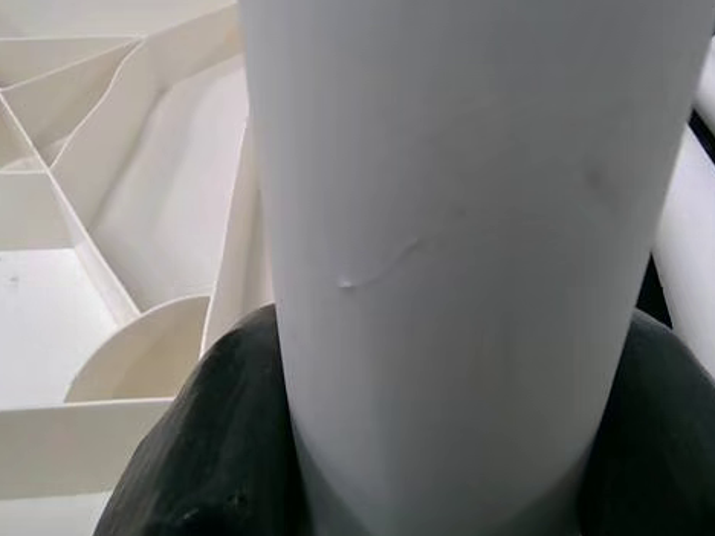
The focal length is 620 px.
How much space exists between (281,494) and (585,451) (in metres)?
0.032

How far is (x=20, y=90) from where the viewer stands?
0.926ft

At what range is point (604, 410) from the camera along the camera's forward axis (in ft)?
0.212

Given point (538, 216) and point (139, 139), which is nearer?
point (538, 216)

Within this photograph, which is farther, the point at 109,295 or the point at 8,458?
the point at 109,295

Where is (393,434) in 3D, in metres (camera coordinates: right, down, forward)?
(0.003, 0.015, 0.057)

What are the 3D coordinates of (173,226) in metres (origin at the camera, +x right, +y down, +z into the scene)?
(-0.074, -0.017, 0.247)

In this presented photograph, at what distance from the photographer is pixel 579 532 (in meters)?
0.069

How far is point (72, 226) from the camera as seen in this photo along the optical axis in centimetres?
21.9

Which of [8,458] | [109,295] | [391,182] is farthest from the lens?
[109,295]

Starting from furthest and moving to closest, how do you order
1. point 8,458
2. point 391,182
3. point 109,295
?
1. point 109,295
2. point 8,458
3. point 391,182

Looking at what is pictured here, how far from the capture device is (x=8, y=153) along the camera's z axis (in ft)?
0.892

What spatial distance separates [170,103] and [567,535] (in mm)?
312

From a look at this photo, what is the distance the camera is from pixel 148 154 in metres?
0.289

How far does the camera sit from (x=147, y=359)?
15.4 cm

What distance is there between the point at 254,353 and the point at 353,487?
0.018 m

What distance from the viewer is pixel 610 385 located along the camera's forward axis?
0.206 feet

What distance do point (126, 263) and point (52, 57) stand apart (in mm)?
189

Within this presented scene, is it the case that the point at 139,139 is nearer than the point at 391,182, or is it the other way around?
the point at 391,182

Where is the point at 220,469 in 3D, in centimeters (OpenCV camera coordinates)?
(-1.2, 1.8, 5.7)

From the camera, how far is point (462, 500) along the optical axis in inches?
2.36

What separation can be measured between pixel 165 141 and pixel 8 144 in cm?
6.7
